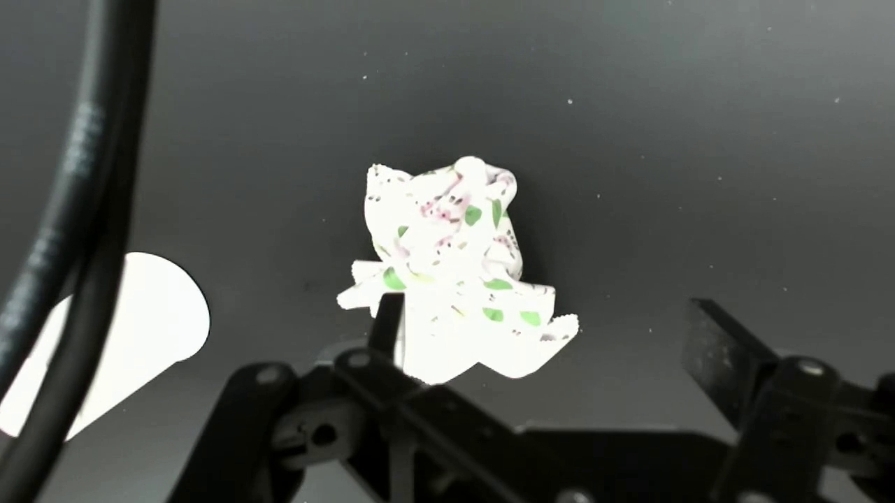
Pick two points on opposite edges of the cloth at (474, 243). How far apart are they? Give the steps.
Physical size: about 12.0 cm
Opposite edges: (444, 343), (498, 168)
Size in the image = sqrt((498 - 444)^2 + (343 - 168)^2) = 183 px
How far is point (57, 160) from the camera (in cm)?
34.3
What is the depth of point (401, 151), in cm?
31.8
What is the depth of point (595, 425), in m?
0.38
